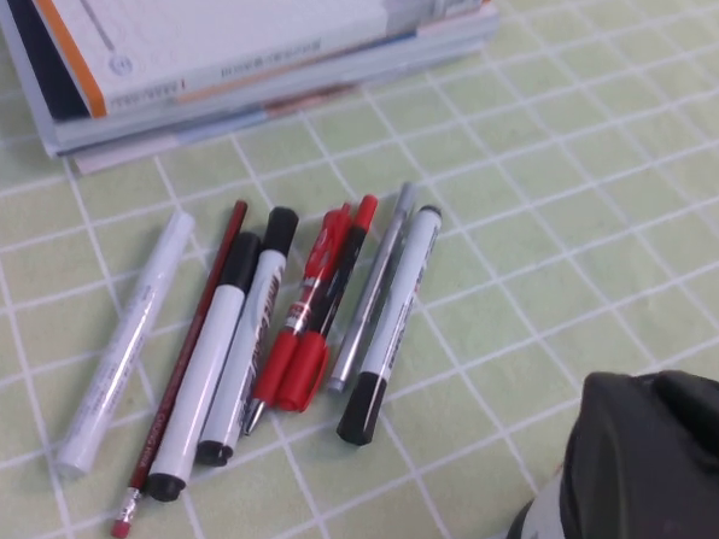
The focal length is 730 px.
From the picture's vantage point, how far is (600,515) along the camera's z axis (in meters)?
0.106

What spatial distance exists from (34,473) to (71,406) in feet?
0.107

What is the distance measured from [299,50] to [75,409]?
9.00 inches

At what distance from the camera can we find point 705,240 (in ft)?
1.411

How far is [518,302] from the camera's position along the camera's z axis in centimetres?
39.3

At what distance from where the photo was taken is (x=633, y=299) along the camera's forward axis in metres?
0.401

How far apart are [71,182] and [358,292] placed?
175mm

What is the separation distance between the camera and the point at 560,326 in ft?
1.268

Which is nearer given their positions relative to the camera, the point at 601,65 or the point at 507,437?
the point at 507,437

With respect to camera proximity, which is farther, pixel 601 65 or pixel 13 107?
pixel 601 65

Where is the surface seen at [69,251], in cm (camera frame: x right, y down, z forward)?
(-15.2, -0.9, 38.7)

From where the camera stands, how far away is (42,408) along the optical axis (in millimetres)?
334

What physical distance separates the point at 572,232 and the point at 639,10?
242 millimetres

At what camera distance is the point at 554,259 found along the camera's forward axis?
0.413 m

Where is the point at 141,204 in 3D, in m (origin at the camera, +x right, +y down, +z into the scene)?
(-0.122, -0.036, 0.411)

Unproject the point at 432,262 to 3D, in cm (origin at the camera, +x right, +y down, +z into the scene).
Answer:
(4.0, -0.4, 40.4)

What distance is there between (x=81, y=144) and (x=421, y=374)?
0.223 metres

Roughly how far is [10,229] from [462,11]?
0.990 ft

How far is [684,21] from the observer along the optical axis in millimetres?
561

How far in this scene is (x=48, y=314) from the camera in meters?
0.364

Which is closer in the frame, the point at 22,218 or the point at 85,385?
the point at 85,385

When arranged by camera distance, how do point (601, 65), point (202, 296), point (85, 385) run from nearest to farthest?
point (85, 385)
point (202, 296)
point (601, 65)

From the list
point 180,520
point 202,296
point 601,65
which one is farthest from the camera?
point 601,65
